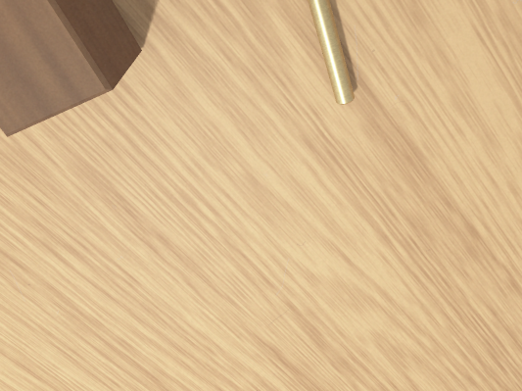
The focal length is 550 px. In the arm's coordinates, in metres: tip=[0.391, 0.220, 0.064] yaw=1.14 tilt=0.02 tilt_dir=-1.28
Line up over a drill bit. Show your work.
Drill bit: at (323, 17)
Going straight down, the gripper lands at: (294, 27)
Offset right in the picture ≈ 0.010 m
Offset up in the picture ≈ 0.006 m
Picture right, in the arm's axes = (cos(yaw), sin(yaw)) = (cos(1.14), sin(1.14)) = (0.418, 0.909)
Picture up, in the arm's axes = (-sin(yaw), cos(yaw)) = (-0.909, 0.418)
Move = offset right × picture right + offset up × picture up = 0.010 × (0.418, 0.909) + 0.006 × (-0.909, 0.418) = (-0.001, 0.012) m
Target = tip + move = (0.391, 0.220) + (-0.001, 0.012) = (0.390, 0.232) m
Distance to move = √((-0.001)² + 0.012²) = 0.012 m
Lined up to begin with (within 0.02 m)? 0.012 < 0.02, so yes
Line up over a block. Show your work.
Block: at (7, 10)
Going straight down, the gripper lands at: (294, 27)
Offset right in the picture ≈ -0.080 m
Offset up in the picture ≈ 0.016 m
Picture right, in the arm's axes = (cos(yaw), sin(yaw)) = (cos(1.14), sin(1.14)) = (0.418, 0.909)
Picture up, in the arm's axes = (-sin(yaw), cos(yaw)) = (-0.909, 0.418)
Move = offset right × picture right + offset up × picture up = -0.080 × (0.418, 0.909) + 0.016 × (-0.909, 0.418) = (-0.048, -0.066) m
Target = tip + move = (0.391, 0.220) + (-0.048, -0.066) = (0.343, 0.154) m
Distance to move = √((-0.048)² + (-0.066)²) = 0.082 m
Lined up to begin with (within 0.02 m)? 0.082 ≥ 0.02, so no
